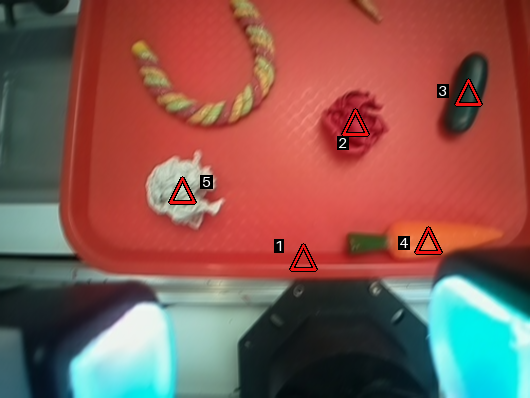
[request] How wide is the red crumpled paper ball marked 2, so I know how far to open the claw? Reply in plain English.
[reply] In reality, the red crumpled paper ball marked 2 is 4.2 cm wide.
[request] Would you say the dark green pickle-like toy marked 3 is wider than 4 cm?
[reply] nope
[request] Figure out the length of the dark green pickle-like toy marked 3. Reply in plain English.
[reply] In real life, the dark green pickle-like toy marked 3 is about 6.9 cm long.
